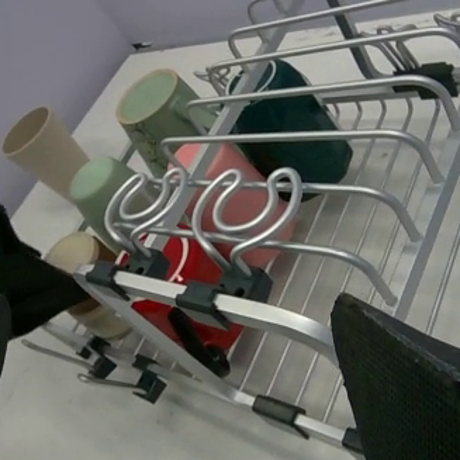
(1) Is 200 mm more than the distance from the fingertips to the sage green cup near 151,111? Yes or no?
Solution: no
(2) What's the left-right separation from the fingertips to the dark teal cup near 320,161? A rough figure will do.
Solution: right by 123 mm
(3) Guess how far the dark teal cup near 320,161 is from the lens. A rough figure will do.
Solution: 460 mm
